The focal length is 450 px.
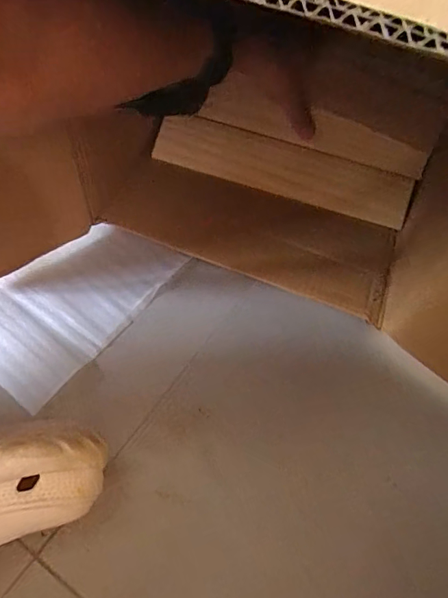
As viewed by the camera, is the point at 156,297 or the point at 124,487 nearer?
the point at 124,487

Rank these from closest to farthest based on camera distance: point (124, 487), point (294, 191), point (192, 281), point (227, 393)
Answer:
point (124, 487) → point (227, 393) → point (192, 281) → point (294, 191)

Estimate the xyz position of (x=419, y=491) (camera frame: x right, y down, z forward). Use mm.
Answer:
(168, 165, 387)

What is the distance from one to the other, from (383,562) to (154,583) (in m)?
0.182

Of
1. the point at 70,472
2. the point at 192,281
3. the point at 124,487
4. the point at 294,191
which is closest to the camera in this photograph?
the point at 70,472

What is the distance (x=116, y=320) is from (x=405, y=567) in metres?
0.325

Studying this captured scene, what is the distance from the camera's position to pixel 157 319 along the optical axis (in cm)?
44.7

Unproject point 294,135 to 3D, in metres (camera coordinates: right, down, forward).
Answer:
(0.082, -0.188, 0.519)

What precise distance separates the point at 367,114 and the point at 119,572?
50.2 cm

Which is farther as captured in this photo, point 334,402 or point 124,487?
point 334,402

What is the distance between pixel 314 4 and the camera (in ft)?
0.412

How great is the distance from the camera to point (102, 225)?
0.484 m

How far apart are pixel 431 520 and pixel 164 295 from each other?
0.310m

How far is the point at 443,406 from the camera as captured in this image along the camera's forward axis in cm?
41.9

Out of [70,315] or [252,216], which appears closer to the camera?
[70,315]

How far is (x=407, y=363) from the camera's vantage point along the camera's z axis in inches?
17.17

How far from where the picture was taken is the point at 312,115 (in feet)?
1.658

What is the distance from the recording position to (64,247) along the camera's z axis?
0.469 metres

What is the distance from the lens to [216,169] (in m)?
0.531

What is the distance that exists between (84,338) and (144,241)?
0.124 m

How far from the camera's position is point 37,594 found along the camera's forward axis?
13.08 inches

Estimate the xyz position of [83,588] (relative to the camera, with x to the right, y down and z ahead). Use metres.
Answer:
(-0.105, 0.217, 0.338)

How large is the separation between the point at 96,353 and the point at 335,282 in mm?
248
